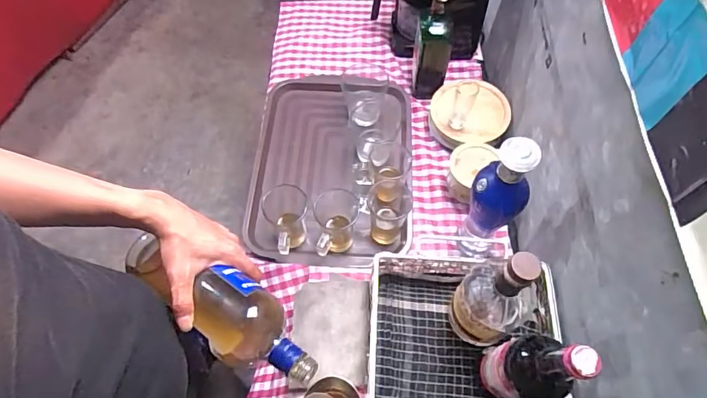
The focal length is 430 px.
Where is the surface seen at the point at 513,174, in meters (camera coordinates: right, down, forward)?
(0.215, -0.033, 0.582)

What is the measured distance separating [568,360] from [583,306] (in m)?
0.21

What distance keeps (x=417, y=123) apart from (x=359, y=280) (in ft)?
1.24

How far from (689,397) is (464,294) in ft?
0.84

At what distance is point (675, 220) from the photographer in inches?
15.52

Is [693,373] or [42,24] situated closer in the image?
[693,373]

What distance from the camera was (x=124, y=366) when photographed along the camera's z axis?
0.38 m

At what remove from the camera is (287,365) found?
461mm

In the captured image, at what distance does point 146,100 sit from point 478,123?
152.6cm

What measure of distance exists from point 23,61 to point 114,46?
353 mm

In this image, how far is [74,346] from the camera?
0.34 meters

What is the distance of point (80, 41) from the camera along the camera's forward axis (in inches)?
73.27

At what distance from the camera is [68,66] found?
1860 mm

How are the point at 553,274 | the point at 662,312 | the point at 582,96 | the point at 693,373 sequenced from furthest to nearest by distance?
the point at 553,274, the point at 582,96, the point at 662,312, the point at 693,373

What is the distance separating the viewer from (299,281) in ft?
2.36

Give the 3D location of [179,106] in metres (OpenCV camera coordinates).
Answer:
(-0.731, -0.388, 1.826)

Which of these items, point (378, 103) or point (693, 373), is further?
point (378, 103)

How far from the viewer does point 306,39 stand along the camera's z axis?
1.07 meters

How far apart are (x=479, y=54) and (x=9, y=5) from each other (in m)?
1.89

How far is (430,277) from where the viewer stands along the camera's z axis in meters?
0.68

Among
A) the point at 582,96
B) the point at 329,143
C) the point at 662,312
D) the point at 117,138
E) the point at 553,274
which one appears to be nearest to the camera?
the point at 662,312

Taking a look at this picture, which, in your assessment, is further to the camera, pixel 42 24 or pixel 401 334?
pixel 42 24

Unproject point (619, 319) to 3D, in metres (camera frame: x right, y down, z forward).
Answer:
(0.293, 0.133, 0.479)
